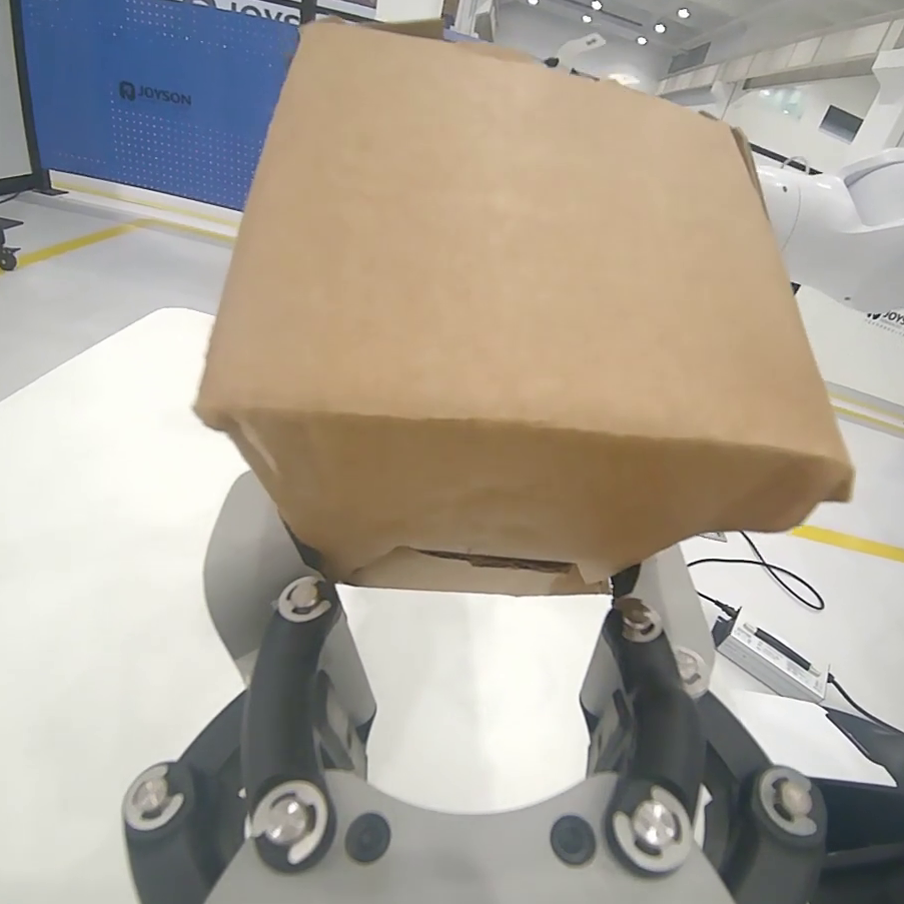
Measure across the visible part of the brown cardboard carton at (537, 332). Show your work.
Actual size ≈ 7.6 cm
Opposite edges: (225, 284), (817, 376)
Size in the image = √((817 - 225)² + (376 - 284)²) = 599 px
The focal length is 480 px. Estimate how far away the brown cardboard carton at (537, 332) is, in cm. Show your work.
Depth = focal length · actual size / size in the image = 480 · 7.6 / 599 = 6.1 cm
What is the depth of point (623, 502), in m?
0.068
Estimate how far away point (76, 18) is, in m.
2.093
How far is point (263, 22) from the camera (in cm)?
213.3
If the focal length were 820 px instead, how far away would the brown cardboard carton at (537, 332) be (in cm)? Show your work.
Depth = focal length · actual size / size in the image = 820 · 7.6 / 599 = 10.4 cm
